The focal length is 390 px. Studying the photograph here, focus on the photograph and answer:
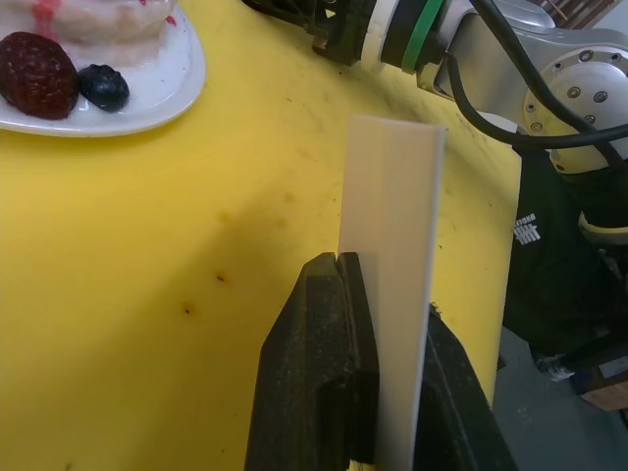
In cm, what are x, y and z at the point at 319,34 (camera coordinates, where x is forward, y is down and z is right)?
(23.6, -12.2, 0.2)

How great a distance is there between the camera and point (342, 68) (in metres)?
0.262

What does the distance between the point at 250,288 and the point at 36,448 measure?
6.3cm

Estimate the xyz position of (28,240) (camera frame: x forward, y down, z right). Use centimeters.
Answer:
(9.3, 0.2, -6.9)

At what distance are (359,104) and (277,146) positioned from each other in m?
0.094

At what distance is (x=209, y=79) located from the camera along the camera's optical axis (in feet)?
0.569

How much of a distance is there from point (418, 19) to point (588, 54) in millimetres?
89

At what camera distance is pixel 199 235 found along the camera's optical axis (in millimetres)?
123

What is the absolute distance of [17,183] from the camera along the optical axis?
0.098 meters

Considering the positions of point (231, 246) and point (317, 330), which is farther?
point (231, 246)

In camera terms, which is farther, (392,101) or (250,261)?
(392,101)

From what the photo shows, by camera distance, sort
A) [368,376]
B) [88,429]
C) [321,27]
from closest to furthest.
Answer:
[368,376] < [88,429] < [321,27]

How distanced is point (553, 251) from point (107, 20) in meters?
0.930

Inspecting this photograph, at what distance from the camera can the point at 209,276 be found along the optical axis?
117 millimetres

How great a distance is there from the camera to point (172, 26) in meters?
0.158

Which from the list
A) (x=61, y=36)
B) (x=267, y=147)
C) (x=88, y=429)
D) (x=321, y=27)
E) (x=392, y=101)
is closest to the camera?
(x=88, y=429)

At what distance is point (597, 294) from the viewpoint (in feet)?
2.878

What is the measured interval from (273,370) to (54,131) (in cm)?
9.3

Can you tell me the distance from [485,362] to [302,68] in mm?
185

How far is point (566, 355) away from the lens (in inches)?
37.02

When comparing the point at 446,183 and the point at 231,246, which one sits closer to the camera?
the point at 231,246

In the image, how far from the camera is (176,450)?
0.287 feet

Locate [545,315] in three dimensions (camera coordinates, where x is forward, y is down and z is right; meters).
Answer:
(0.913, 0.191, 0.540)
